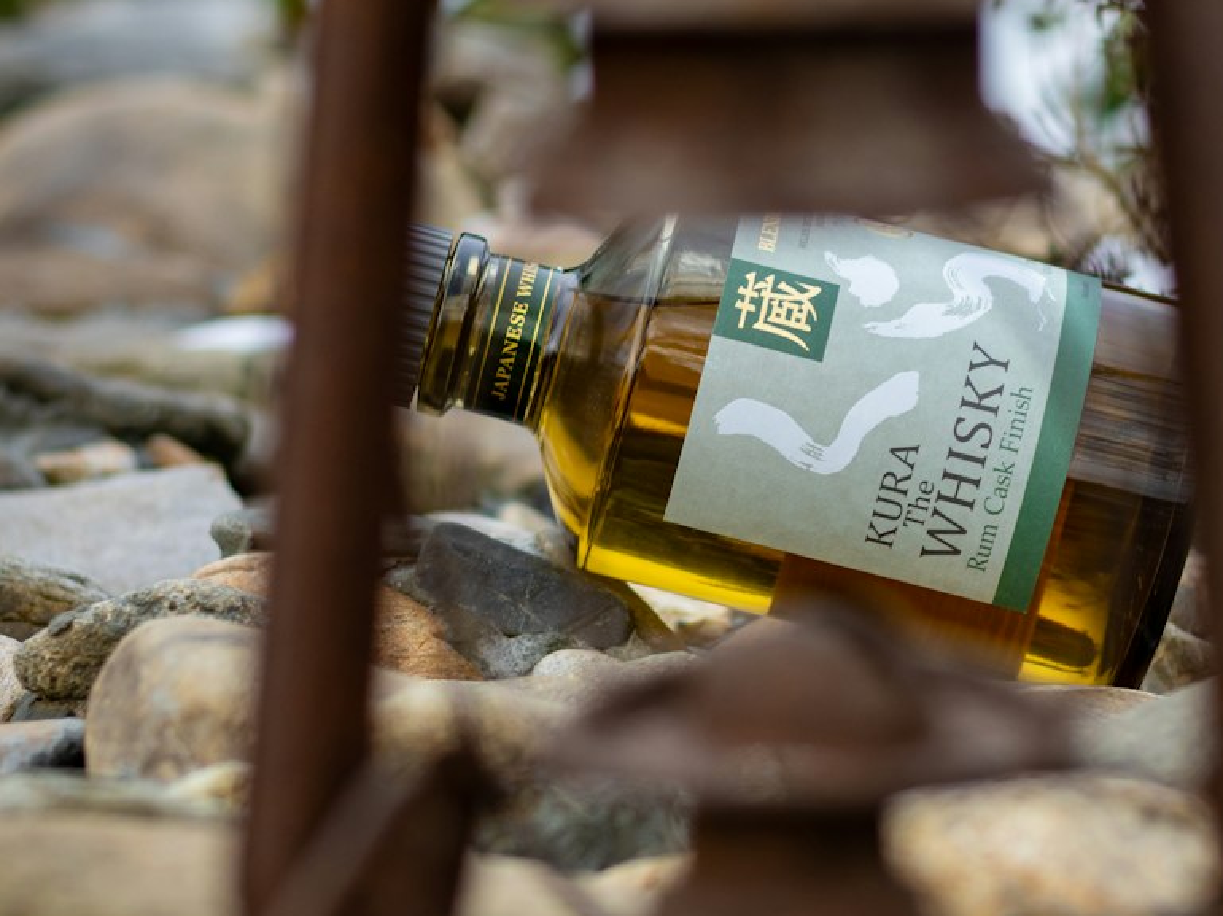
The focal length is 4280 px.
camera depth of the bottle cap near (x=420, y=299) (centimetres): 89.3
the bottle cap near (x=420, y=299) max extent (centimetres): 3.7
